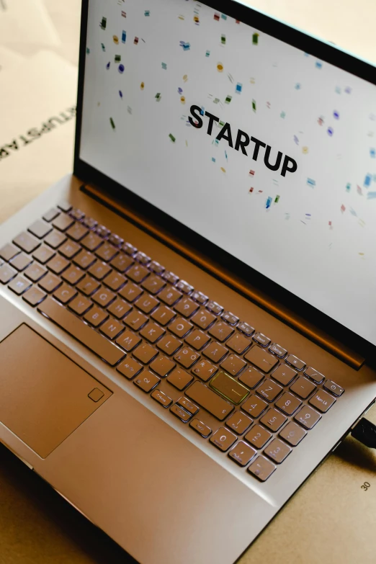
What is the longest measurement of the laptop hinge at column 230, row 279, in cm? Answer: 28.8 cm
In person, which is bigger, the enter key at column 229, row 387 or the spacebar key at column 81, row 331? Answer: the spacebar key
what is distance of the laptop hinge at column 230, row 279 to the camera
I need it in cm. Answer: 75.4 cm
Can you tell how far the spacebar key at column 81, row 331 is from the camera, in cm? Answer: 73.4 cm
